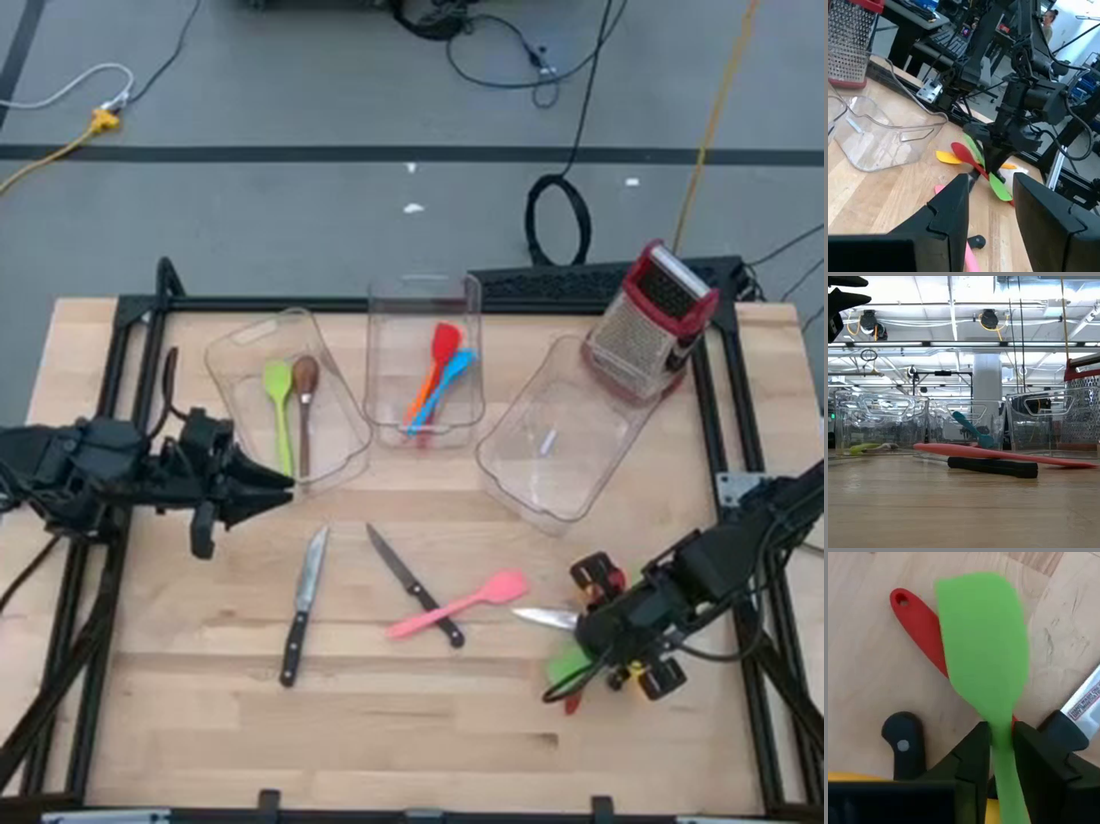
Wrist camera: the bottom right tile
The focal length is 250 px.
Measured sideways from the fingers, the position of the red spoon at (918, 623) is 4 centimeters to the left.
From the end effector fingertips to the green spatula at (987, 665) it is 3 centimeters.
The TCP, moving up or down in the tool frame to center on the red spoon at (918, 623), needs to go 4 centimeters up.
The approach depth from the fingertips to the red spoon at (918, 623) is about 4 centimeters.
